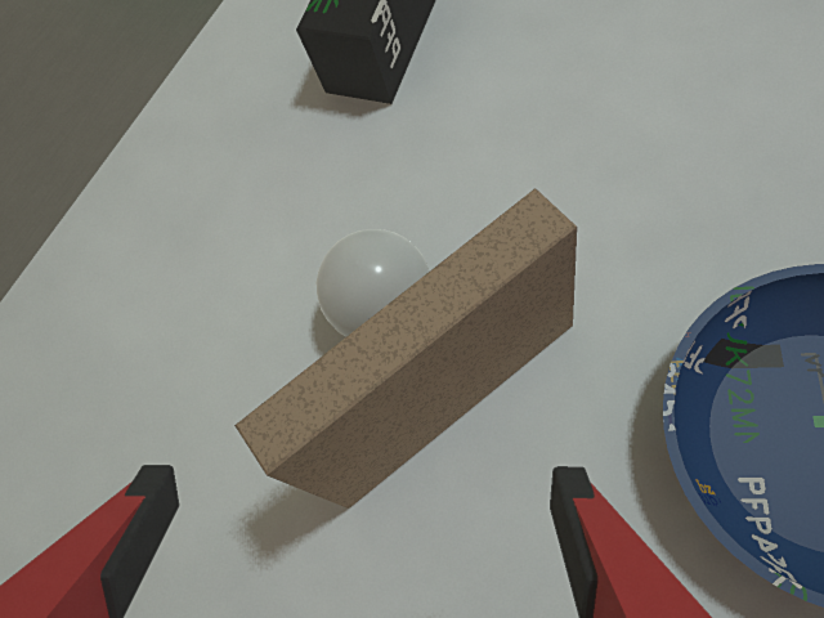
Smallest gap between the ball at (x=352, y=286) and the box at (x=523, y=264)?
1.5 centimeters.
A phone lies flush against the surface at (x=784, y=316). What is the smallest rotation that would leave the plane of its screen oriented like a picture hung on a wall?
43 degrees.
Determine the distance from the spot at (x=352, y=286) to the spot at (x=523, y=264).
7.2 centimeters.
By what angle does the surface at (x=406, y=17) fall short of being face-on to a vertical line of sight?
90 degrees.
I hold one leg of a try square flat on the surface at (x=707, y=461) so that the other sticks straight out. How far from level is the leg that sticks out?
46 degrees.
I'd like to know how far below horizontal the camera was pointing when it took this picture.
65 degrees.
